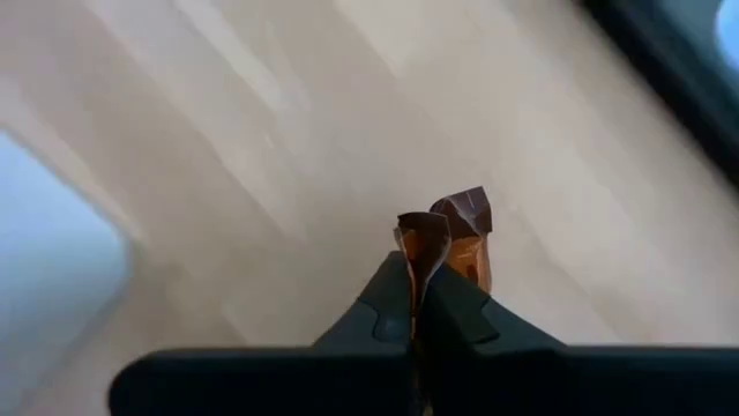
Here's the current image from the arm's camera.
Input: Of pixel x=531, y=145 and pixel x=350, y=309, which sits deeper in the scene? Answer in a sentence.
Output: Seen from the camera, of pixel x=531, y=145 and pixel x=350, y=309 the further one is pixel x=531, y=145.
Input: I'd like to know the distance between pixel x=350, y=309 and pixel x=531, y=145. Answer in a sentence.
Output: From pixel x=350, y=309 to pixel x=531, y=145 it is 6.1 in.
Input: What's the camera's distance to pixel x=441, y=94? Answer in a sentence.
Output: Seen from the camera, pixel x=441, y=94 lies at a depth of 7.4 in.
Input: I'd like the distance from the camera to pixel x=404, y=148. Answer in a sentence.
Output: Pixel x=404, y=148 has a depth from the camera of 7.3 in.
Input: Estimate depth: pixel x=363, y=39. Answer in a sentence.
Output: Pixel x=363, y=39 is at a depth of 7.2 in.
